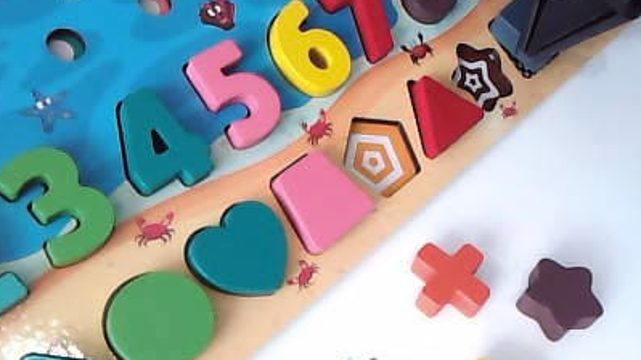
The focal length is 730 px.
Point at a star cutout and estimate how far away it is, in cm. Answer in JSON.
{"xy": [559, 301], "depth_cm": 29.0}
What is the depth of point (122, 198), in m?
0.247
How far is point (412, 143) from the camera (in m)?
0.310
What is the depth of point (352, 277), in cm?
28.3
